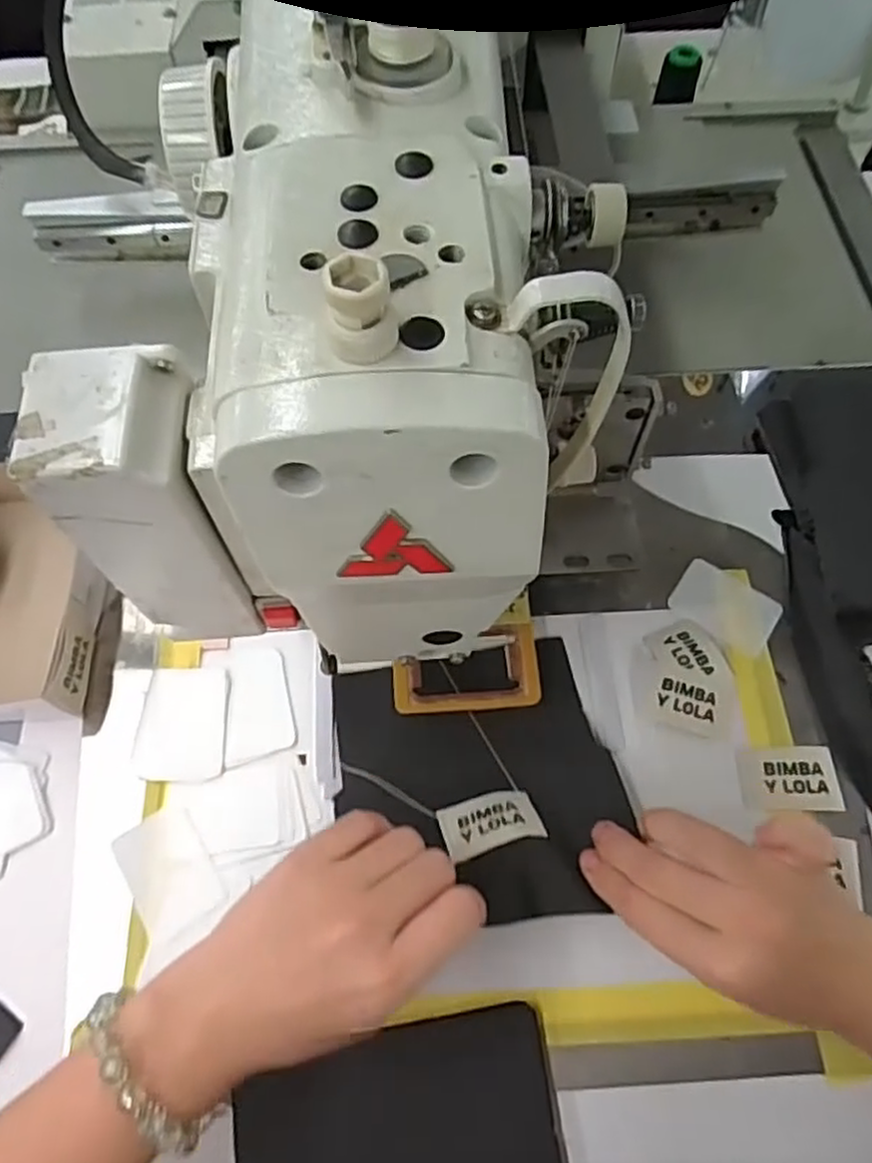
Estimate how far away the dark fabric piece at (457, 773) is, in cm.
38.3
